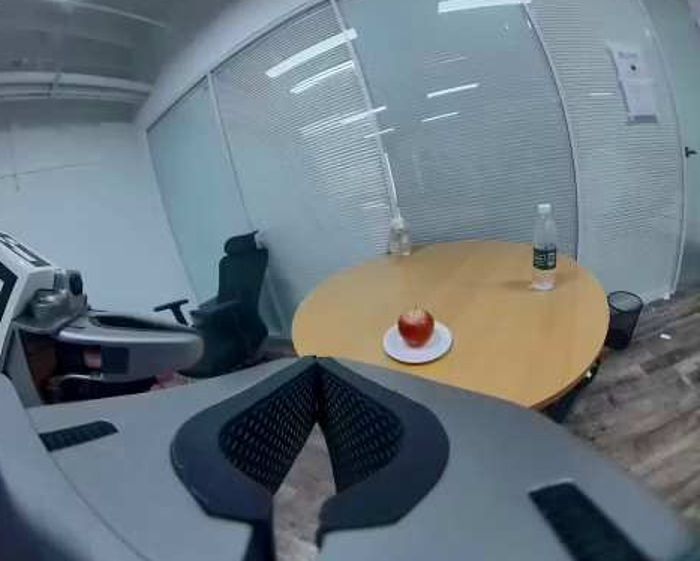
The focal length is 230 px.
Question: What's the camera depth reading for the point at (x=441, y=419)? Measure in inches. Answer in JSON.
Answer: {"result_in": 2.4}

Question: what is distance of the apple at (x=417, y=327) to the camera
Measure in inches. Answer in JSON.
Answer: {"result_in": 18.3}

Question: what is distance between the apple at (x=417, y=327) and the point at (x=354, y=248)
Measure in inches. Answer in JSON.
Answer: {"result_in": 38.7}

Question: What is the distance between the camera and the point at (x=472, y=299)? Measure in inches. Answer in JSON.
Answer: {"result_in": 23.9}

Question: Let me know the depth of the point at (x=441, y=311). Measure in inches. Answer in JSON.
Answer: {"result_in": 23.4}

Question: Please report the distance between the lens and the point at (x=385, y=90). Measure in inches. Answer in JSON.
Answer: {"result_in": 38.3}

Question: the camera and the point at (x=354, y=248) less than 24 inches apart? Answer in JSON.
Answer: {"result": false}

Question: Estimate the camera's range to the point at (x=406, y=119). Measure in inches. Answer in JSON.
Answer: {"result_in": 40.1}

